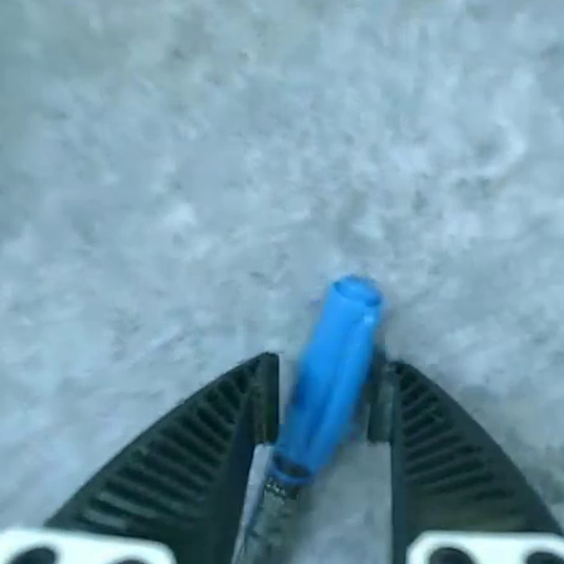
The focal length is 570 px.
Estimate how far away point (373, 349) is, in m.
0.115
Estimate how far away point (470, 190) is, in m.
0.107
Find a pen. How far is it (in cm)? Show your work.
Location: (338, 334)
Opposite edges: (286, 416), (345, 436)
Size in pixels = √((345 - 286)² + (436 - 416)²) = 62 px
Physical size ≈ 1.3 cm
Distance = focal length × physical size / size in pixels = 570 × 1.3 / 62 = 12.0 cm
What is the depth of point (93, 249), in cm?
12.5
